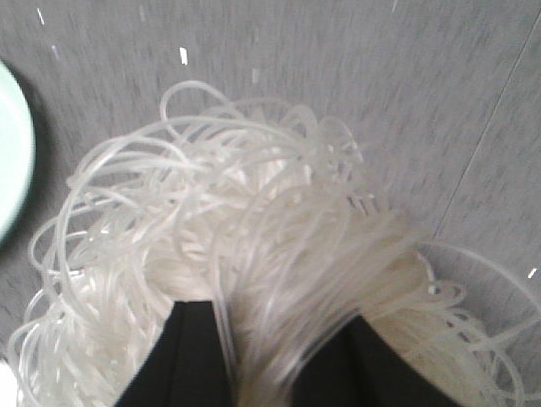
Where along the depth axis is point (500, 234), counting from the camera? 330mm
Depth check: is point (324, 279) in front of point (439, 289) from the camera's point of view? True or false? True
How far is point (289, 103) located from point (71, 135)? 155mm
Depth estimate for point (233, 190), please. 134mm
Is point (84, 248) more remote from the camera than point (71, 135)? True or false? False
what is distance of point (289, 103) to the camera 357mm
